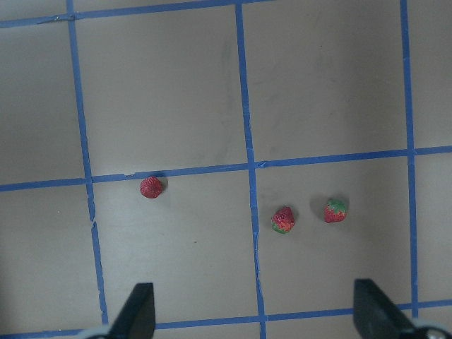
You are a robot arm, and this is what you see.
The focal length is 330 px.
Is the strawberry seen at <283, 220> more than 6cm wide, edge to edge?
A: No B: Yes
A
